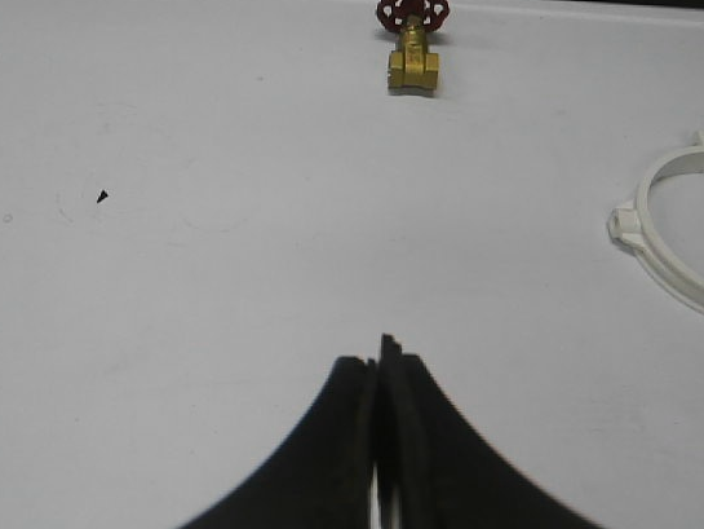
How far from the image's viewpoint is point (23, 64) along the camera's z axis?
44.2 centimetres

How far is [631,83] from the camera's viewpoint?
465 mm

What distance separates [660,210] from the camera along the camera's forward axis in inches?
15.63

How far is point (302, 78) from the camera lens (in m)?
0.45

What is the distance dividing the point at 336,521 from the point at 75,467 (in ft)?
0.88

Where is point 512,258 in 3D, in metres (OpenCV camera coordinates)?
(0.095, -0.004, 0.371)

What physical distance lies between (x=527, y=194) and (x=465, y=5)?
0.648 ft

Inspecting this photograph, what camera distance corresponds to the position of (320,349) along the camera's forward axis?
33.3 cm

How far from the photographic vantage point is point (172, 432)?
1.004 feet

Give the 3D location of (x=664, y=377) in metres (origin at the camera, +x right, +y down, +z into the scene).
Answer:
(0.165, 0.059, 0.332)

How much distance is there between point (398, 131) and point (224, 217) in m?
0.13

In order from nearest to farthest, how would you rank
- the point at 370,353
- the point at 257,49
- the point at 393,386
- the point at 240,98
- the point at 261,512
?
the point at 261,512, the point at 393,386, the point at 370,353, the point at 240,98, the point at 257,49

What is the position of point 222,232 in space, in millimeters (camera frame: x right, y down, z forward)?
(-75, -19, 372)

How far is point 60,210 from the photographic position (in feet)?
1.23

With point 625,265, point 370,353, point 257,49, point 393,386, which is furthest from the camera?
point 257,49

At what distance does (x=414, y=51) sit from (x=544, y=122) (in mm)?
103

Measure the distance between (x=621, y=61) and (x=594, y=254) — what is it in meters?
0.19

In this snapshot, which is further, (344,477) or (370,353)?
(370,353)

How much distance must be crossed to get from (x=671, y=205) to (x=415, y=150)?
0.17 metres

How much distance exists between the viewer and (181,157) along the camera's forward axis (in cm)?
40.2

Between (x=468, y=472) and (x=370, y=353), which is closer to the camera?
(x=468, y=472)

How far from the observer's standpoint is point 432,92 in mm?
448

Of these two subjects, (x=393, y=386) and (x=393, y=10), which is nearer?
(x=393, y=386)
